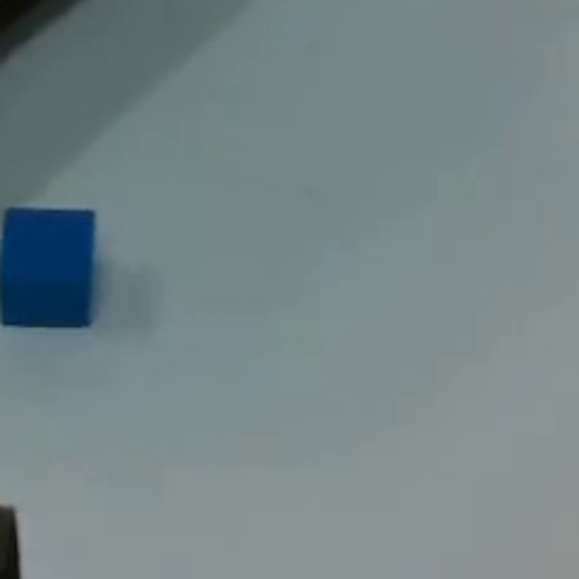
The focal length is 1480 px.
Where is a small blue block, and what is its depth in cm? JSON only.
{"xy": [50, 245], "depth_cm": 46.2}
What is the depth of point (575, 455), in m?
0.439
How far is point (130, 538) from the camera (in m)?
0.424
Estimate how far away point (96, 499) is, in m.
0.432
